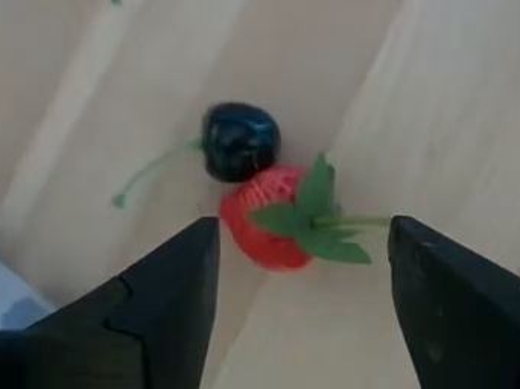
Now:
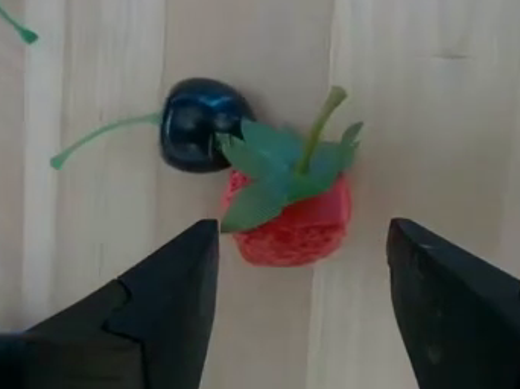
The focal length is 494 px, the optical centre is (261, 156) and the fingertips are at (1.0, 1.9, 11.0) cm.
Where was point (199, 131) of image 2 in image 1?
[233, 145]
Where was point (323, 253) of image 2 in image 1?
[289, 265]
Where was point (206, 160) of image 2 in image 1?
[227, 167]
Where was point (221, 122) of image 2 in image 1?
[255, 142]
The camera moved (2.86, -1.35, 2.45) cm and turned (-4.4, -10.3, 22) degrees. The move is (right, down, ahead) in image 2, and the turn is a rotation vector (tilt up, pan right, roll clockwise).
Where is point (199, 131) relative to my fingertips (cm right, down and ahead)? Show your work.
In image 1: (233, 145)
Lens distortion: small
Without the rotation = (233, 145) rotated by (4.4, 10.3, -22) degrees = (311, 102)
Parallax in x = 311 - 199 = 112 px
Pixels from centre = 311 - 261 = 50 px
Depth = (focal length × move right - pixels from centre × move ahead) / parallax = (494 × 2.86 - 50 × 2.45) / 112 = (1412.84 - 122.5) / 112 = 1290.34 / 112 = 11.5 cm
Right of the camera = (x - centre x) × depth / focal length = (199 - 261) × 11.5 / 494 = -1.4 cm
Down from the camera = (y - centre y) × depth / focal length = (131 - 156) × 11.5 / 494 = -0.6 cm
From the fingertips = (right, down, depth) - fingertips = (-1.4, -0.6, 11.5) - (1.0, 1.9, 11.0) = (-2.4, -2.5, 0.5) cm
Would closing now pinch that exact spot? no
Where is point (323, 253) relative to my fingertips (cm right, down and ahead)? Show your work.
In image 1: (289, 265)
Lens distortion: small
Without the rotation = (289, 265) rotated by (4.4, 10.3, -22) degrees = (410, 194)
Parallax in x = 410 - 323 = 87 px
Pixels from centre = 410 - 261 = 149 px
Depth = (focal length × move right - pixels from centre × move ahead) / parallax = (494 × 2.86 - 149 × 2.45) / 87 = (1412.84 - 365.05) / 87 = 1047.79 / 87 = 12.0 cm
Right of the camera = (x - centre x) × depth / focal length = (323 - 261) × 12.0 / 494 = 1.5 cm
Down from the camera = (y - centre y) × depth / focal length = (253 - 156) × 12.0 / 494 = 2.4 cm
From the fingertips = (right, down, depth) - fingertips = (1.5, 2.4, 12.0) - (1.0, 1.9, 11.0) = (0.5, 0.5, 1.0) cm
Would closing now pinch that exact spot? maybe
